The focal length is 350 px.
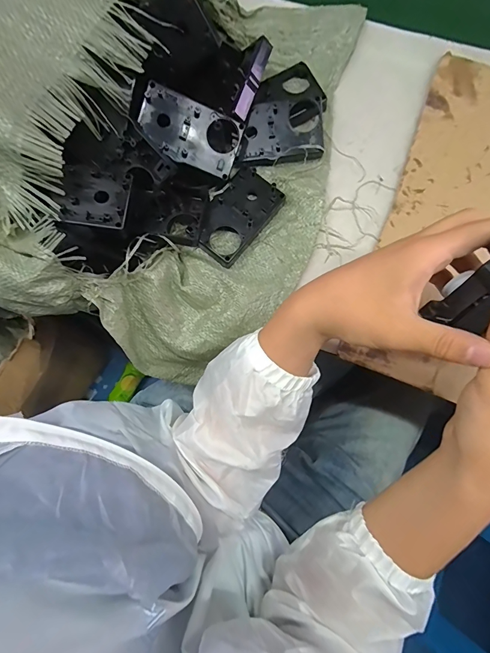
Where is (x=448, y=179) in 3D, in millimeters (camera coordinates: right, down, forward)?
(226, -163, 391)

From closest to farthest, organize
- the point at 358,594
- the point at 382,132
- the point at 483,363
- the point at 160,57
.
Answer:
the point at 483,363
the point at 358,594
the point at 160,57
the point at 382,132

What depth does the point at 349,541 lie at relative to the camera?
1.006ft

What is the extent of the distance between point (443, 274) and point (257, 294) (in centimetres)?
16.9

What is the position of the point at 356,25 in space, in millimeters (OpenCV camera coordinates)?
(133, -357, 417)

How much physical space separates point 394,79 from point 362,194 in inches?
6.11

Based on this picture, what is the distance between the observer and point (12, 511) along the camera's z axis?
0.605ft

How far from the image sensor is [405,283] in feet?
0.779

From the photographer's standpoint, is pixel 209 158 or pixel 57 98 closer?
pixel 57 98

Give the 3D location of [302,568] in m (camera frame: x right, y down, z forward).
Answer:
(0.055, 0.234, 0.340)

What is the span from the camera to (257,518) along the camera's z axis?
16.32 inches

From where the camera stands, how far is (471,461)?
226 mm

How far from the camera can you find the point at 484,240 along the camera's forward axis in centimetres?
23.6

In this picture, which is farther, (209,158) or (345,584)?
(209,158)

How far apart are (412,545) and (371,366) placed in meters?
0.151

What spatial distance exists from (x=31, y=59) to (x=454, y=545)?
49.0 cm

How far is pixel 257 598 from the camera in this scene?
360 mm

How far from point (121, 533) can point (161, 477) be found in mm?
63

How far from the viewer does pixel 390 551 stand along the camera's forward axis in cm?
27.8

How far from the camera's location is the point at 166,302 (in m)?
0.351

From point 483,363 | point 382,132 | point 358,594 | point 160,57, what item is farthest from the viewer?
point 382,132

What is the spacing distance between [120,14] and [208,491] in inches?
17.33

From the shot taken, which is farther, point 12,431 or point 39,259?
point 39,259
